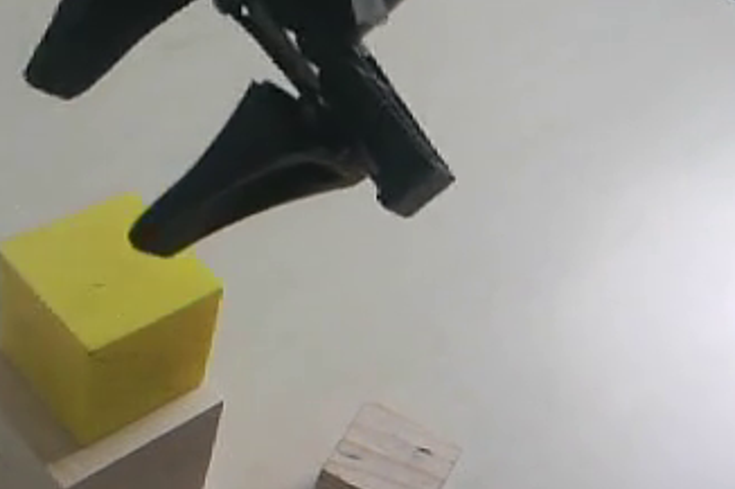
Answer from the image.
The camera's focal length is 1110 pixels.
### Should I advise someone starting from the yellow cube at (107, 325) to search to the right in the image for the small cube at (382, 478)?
Yes.

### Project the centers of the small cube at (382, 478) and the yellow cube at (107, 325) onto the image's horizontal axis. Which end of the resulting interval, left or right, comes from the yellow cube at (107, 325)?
Left.

